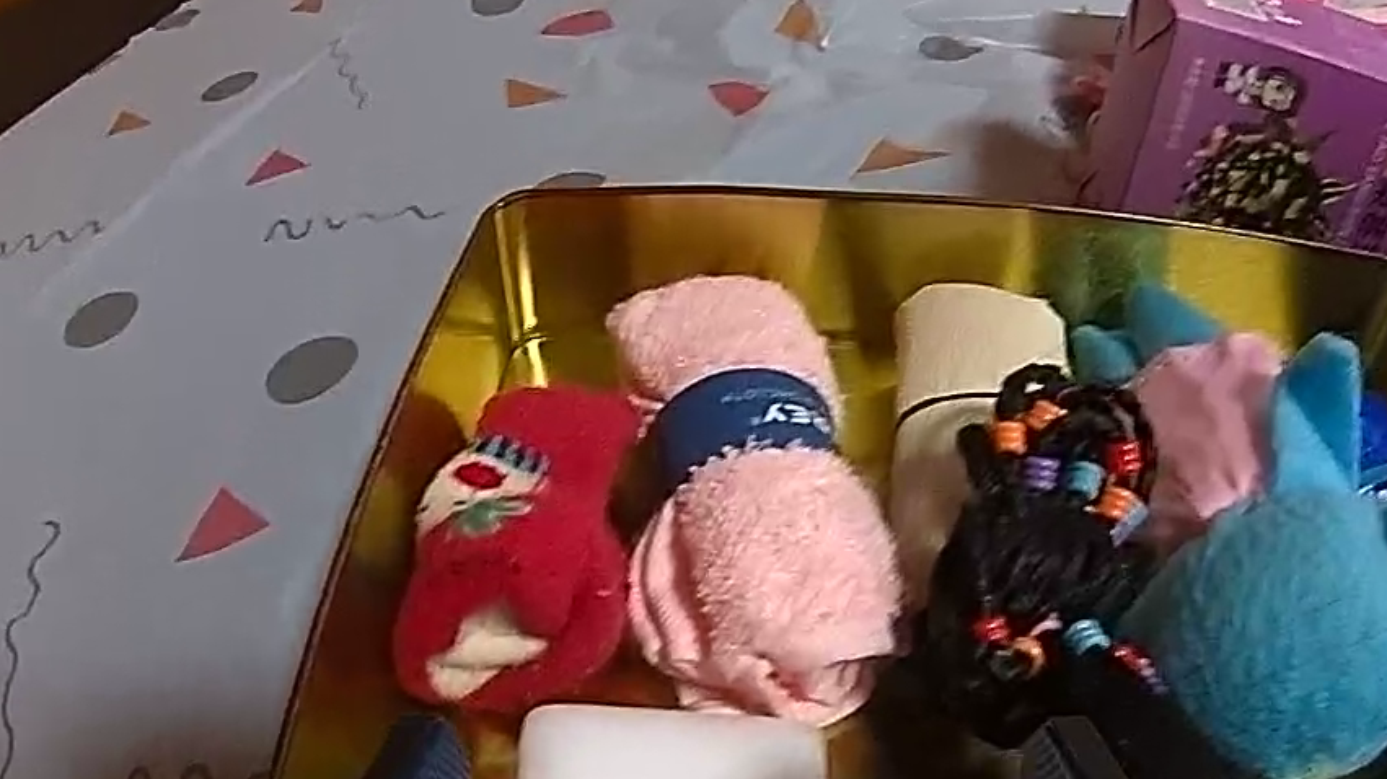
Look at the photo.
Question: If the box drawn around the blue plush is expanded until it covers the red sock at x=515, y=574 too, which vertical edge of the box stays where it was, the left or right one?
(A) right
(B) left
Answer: (A)

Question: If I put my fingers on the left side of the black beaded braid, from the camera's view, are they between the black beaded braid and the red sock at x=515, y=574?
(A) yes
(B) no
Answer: (A)

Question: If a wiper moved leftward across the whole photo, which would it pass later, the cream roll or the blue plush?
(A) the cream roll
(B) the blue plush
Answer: (A)

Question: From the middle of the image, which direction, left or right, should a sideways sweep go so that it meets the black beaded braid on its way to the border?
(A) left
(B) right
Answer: (B)

